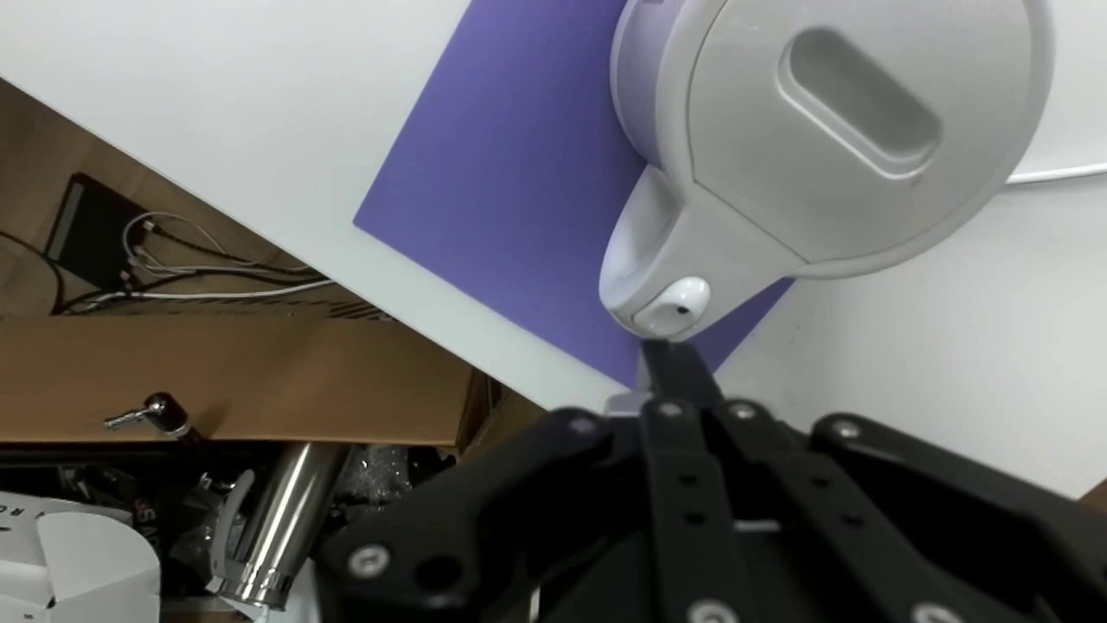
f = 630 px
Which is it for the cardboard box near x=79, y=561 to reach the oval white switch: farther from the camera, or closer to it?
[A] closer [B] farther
[A] closer

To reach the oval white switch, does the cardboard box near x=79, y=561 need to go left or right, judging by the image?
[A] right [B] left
[A] right

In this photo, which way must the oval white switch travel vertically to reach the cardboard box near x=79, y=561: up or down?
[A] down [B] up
[A] down

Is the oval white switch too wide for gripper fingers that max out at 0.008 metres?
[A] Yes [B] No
[A] Yes

